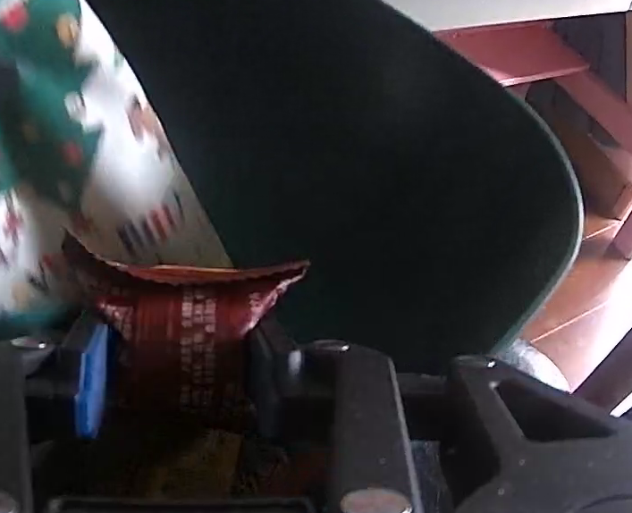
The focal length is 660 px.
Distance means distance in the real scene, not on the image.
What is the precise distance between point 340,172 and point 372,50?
0.06 meters

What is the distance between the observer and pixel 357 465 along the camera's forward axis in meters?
0.07

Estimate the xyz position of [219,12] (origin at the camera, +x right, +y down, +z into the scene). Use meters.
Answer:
(-0.040, -0.106, 0.274)

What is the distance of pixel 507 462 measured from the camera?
70 mm

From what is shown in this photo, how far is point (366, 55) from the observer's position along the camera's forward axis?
0.25 metres

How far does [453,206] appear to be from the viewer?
0.24 m

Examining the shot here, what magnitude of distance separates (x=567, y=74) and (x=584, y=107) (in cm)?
8.0

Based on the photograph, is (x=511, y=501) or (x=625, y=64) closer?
(x=511, y=501)

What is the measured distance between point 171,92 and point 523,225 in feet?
0.59

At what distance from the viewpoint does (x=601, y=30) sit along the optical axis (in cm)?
116.7

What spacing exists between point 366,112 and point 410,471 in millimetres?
208

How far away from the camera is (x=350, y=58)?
256mm

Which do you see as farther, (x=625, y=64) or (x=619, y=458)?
(x=625, y=64)

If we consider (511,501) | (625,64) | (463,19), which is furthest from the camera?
(625,64)

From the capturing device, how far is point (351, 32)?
0.25 meters

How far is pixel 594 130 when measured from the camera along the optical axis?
127.3 cm

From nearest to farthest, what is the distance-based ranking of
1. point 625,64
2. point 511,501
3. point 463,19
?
point 511,501 → point 463,19 → point 625,64

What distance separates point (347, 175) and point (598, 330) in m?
1.02

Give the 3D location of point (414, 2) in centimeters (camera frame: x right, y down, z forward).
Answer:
(6.4, -15.2, 38.4)

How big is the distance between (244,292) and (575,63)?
1289 millimetres

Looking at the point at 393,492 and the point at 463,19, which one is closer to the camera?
the point at 393,492

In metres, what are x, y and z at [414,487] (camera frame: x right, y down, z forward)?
(0.011, 0.024, 0.067)

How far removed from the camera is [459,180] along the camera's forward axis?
9.37 inches
